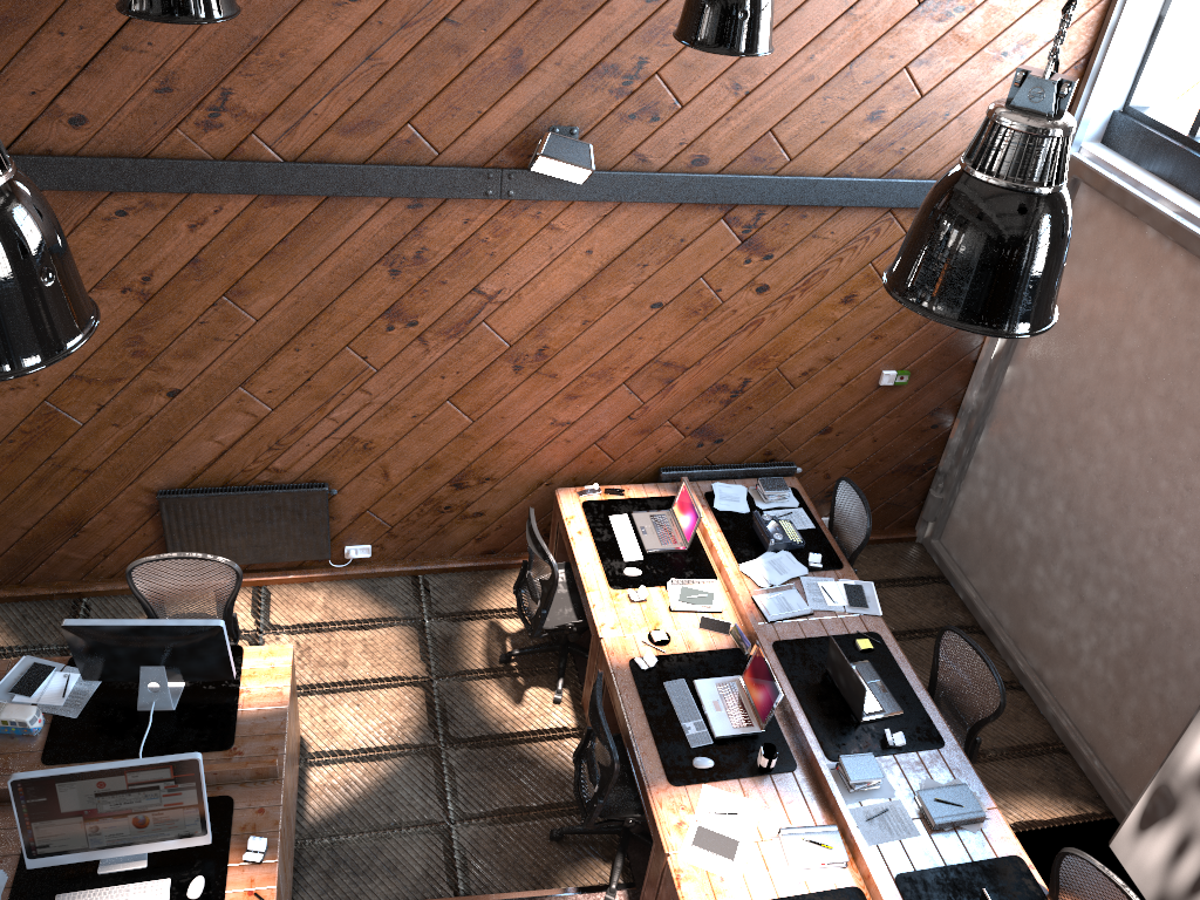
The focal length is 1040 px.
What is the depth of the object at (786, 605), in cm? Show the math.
Endpoints: (752, 596), (812, 613)
True span: about 37.1 cm
Span in the image = sqrt((812 - 752)^2 + (613 - 596)^2) = 62 px
Distance from the camera = focal length * true span / span in the image = 1040 * 37.1 / 62 = 622.3 cm
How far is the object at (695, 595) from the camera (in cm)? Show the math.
Endpoints: (667, 594), (723, 595)
True span: about 33.0 cm
Span in the image = sqrt((723 - 667)^2 + (595 - 594)^2) = 56 px
Distance from the camera = focal length * true span / span in the image = 1040 * 33.0 / 56 = 612.9 cm
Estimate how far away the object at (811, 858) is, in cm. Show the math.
Endpoints: (808, 825), (821, 890)
True span: about 30.5 cm
Span in the image = sqrt((821 - 808)^2 + (890 - 825)^2) = 66 px
Distance from the camera = focal length * true span / span in the image = 1040 * 30.5 / 66 = 480.6 cm
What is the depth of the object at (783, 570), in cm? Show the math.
Endpoints: (760, 584), (808, 570)
True span: about 31.3 cm
Span in the image = sqrt((808 - 760)^2 + (584 - 570)^2) = 50 px
Distance from the camera = focal length * true span / span in the image = 1040 * 31.3 / 50 = 651.0 cm
